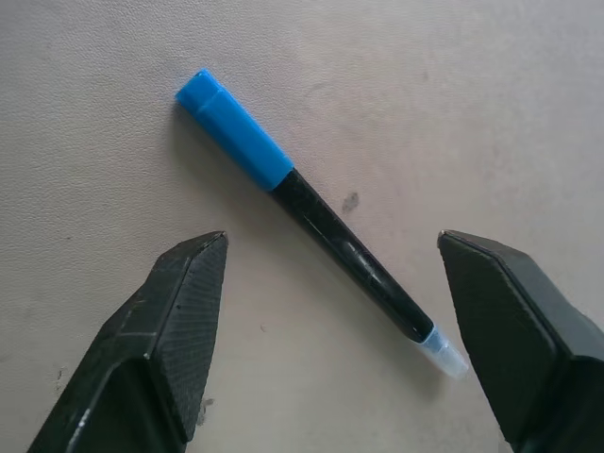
camera-to-surface at (265, 165) distance	10.8 cm
estimated depth of the surface at (147, 237)	10.8 cm
the surface at (539, 40) range from camera	15.4 cm
camera-to-surface at (170, 125) distance	10.8 cm
